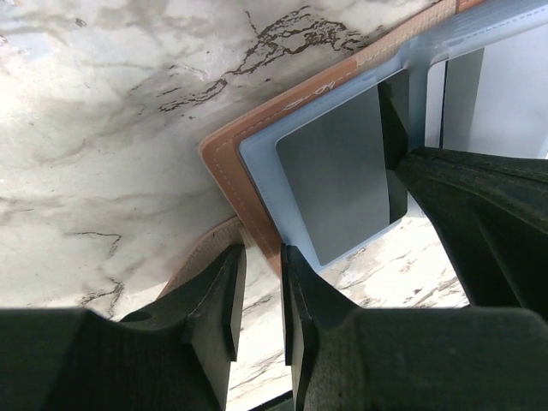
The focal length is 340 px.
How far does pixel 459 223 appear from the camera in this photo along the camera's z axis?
0.124 m

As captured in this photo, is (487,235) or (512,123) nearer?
(487,235)

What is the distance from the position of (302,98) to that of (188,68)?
0.036 meters

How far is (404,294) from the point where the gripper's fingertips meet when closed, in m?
0.171

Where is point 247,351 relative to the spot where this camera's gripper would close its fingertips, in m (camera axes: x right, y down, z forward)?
(-0.013, 0.076, 0.075)

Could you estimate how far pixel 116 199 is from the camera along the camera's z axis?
111 mm

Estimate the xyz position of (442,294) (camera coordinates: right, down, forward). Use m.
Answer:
(0.154, 0.079, 0.310)

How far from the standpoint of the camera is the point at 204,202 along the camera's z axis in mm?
127

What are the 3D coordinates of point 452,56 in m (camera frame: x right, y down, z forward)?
(0.058, -0.050, 0.109)

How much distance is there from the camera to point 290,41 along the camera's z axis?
10.1 cm

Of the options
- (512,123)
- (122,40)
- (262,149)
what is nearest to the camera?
(122,40)

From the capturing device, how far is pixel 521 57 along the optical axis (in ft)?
0.378

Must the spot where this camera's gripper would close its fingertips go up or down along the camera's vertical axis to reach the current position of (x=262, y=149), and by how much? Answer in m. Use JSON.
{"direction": "up", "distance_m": 0.038}

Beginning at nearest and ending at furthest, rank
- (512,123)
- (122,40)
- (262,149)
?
(122,40) < (262,149) < (512,123)

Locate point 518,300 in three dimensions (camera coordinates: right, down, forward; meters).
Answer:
(0.078, 0.030, 0.107)

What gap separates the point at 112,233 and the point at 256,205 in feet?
0.172

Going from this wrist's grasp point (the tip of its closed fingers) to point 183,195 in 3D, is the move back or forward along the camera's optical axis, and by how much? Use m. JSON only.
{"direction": "back", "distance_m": 0.028}

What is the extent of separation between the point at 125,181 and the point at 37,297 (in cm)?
6.1

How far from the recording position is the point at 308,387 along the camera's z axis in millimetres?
66

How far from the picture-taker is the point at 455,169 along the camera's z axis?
0.119 meters

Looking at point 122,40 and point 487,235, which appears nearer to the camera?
point 122,40

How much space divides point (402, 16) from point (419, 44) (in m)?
0.011

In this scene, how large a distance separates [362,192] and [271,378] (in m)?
0.200

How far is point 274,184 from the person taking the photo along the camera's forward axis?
0.397 ft

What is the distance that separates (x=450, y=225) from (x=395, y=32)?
0.073 metres

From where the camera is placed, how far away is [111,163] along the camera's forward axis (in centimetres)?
10.3
